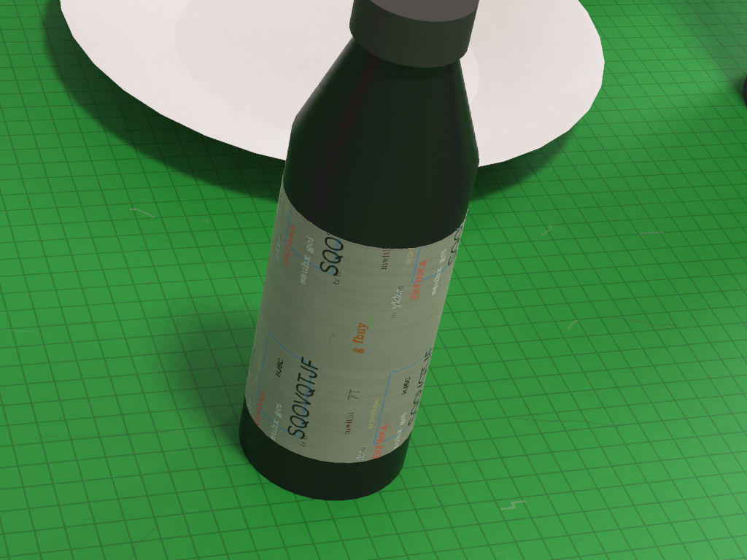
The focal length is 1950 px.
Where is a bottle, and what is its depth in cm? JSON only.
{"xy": [362, 253], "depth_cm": 49.3}
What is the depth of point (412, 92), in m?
0.475
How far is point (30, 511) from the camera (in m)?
0.525
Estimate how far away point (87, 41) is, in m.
0.671
